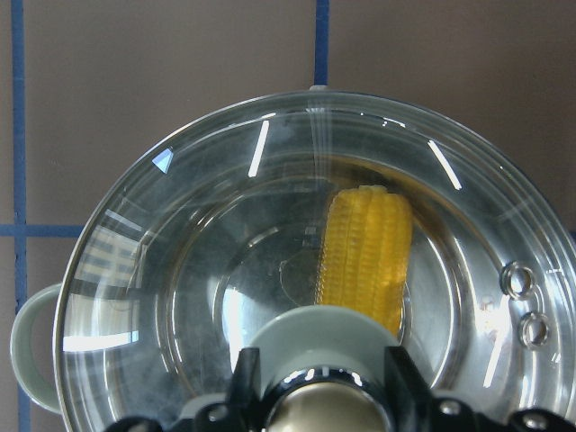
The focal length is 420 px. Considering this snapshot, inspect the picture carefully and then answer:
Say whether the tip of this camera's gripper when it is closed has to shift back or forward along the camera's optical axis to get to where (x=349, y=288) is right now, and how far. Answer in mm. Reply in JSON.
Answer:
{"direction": "forward", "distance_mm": 72}

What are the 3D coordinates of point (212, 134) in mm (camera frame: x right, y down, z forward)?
(-36, -36, 188)

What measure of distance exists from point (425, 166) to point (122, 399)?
190 mm

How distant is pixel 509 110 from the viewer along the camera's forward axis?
0.312 m

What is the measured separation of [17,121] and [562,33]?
1.399 feet

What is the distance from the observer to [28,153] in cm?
33.2

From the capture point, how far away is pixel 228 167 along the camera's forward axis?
0.684 feet

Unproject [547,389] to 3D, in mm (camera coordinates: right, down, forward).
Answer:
(119, 82, 193)

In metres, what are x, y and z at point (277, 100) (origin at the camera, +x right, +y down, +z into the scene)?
(-0.007, -0.050, 0.185)

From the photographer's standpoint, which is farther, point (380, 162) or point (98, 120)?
point (98, 120)

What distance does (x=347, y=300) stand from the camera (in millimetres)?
232

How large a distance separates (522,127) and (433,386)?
201mm

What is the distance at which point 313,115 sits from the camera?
19.5cm

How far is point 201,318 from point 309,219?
93 mm

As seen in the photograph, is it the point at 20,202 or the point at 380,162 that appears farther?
the point at 20,202

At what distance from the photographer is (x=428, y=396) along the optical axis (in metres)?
0.118

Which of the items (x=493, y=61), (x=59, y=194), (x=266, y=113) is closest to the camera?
(x=266, y=113)

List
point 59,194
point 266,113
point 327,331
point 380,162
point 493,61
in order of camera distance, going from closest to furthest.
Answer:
point 327,331
point 266,113
point 380,162
point 493,61
point 59,194

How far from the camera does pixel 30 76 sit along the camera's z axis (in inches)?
12.97

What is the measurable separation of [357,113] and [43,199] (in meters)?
0.272

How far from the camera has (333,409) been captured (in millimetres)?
124

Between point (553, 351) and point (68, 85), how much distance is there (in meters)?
0.368

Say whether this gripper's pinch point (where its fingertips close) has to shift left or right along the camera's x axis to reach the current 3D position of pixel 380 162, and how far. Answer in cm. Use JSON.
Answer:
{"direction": "right", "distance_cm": 3.4}

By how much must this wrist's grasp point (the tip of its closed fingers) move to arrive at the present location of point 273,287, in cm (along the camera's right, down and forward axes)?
(-2.5, -0.8, 13.0)

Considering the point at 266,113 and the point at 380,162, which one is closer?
the point at 266,113

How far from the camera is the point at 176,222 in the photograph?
0.217m

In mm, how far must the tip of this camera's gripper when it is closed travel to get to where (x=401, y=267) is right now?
94
